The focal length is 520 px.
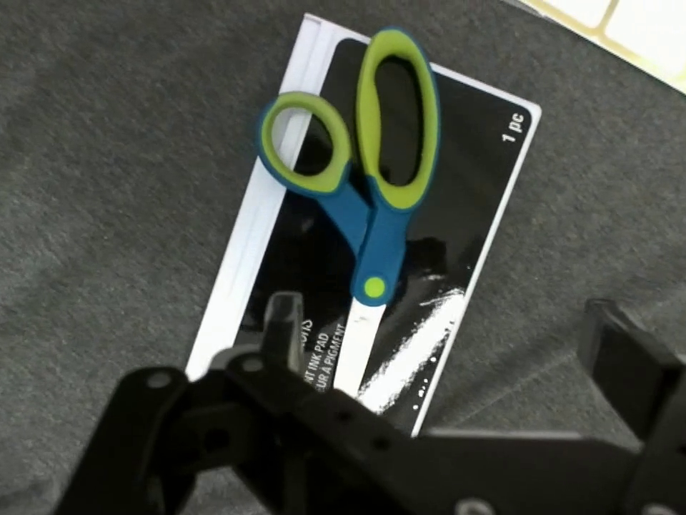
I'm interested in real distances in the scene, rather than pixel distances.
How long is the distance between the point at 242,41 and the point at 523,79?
0.143 meters

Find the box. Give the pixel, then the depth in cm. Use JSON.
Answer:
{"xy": [463, 187], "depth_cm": 26.4}

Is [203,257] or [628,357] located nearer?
[628,357]

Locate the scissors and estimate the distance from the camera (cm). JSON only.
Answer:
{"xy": [385, 235], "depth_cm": 24.9}

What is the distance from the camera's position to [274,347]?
0.125 meters

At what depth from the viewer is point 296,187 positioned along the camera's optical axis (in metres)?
0.239

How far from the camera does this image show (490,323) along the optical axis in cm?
28.5

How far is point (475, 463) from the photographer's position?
0.285ft

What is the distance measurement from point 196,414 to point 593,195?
246 millimetres

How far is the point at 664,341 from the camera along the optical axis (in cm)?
29.4

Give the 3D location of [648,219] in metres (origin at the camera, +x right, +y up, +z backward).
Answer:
(0.167, 0.021, -0.284)

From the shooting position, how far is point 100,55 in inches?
9.89

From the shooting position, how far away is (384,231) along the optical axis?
0.248m

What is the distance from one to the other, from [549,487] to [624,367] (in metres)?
0.067

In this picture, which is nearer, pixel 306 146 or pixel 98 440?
pixel 98 440

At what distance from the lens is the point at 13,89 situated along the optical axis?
0.250 metres

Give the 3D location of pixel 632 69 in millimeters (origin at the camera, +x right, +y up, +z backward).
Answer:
(152, 98, -273)

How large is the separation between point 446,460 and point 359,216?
176 mm

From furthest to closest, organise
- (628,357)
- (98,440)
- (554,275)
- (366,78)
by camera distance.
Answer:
1. (554,275)
2. (366,78)
3. (628,357)
4. (98,440)
